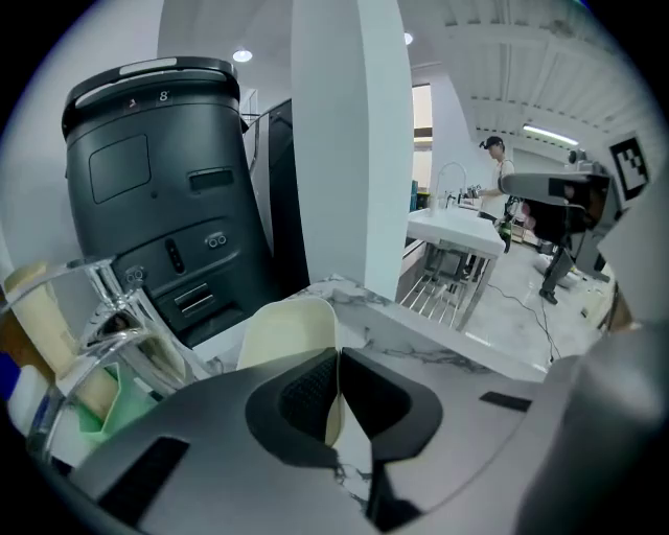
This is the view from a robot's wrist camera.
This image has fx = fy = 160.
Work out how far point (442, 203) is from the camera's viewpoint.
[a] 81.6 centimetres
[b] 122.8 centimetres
b
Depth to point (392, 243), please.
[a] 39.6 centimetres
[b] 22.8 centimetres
a
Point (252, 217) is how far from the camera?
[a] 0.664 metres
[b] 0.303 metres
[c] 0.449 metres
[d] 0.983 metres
c
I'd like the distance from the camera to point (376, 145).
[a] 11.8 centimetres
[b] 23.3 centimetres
b
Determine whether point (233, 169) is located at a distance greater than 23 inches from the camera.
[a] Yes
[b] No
b
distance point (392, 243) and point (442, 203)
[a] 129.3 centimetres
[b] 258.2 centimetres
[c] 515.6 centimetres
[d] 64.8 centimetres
a
